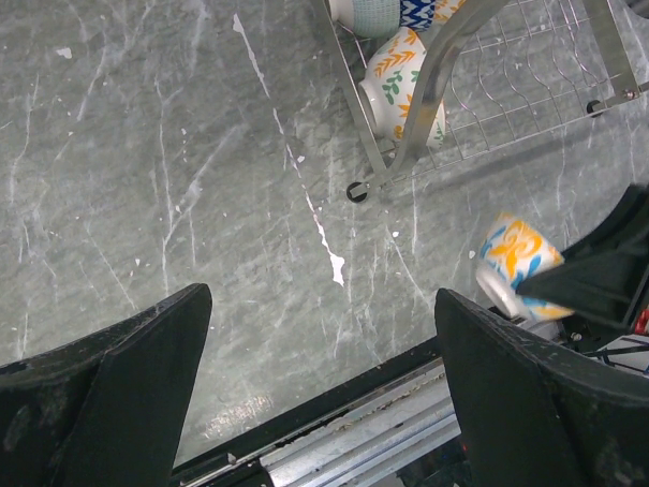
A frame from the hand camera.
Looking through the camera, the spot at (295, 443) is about 46.3 cm away.
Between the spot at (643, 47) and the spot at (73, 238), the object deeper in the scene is the spot at (643, 47).
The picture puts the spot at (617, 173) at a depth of 59.8 cm.
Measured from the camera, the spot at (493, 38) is 55.2 cm away.
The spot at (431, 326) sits 51.1 cm from the camera.
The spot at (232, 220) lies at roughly 45.5 cm from the camera.
